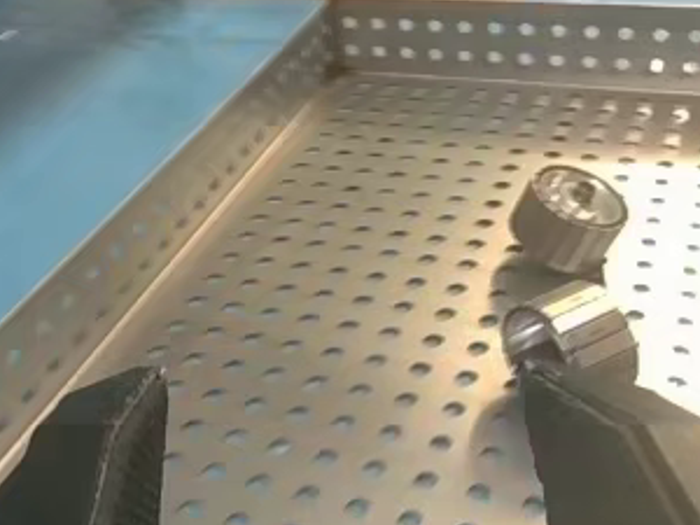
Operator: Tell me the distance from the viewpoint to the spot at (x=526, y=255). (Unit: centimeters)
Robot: 33.2
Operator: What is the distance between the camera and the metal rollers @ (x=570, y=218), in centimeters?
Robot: 30.7
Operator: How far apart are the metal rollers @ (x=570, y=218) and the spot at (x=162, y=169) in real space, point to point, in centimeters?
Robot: 14.6
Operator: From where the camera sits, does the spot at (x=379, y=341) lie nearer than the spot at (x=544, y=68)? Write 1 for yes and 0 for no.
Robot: 1
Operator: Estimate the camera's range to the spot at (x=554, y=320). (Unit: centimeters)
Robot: 25.0
